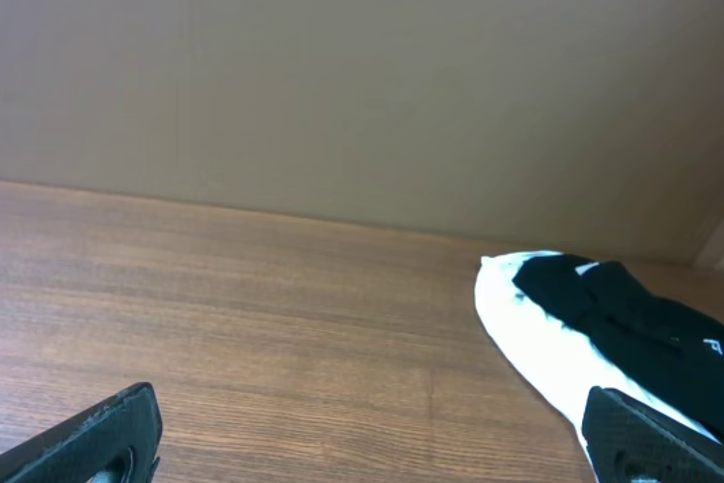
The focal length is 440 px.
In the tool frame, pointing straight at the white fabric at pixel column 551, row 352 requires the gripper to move down.
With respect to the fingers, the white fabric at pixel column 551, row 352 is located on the right.
